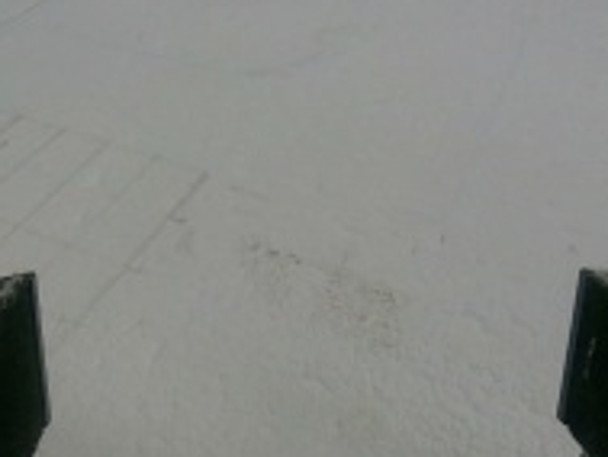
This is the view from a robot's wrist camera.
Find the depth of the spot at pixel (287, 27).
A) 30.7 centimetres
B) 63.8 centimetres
A) 30.7 centimetres
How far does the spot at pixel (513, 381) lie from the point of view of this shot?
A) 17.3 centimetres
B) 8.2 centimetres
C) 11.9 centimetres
A) 17.3 centimetres
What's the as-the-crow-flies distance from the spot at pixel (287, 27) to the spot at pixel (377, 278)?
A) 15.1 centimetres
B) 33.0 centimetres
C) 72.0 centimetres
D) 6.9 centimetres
A) 15.1 centimetres
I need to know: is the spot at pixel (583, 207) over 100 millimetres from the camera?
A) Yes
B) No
A) Yes
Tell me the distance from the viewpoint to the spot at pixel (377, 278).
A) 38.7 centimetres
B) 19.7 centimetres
B) 19.7 centimetres
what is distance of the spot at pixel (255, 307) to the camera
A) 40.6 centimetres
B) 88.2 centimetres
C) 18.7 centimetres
C) 18.7 centimetres
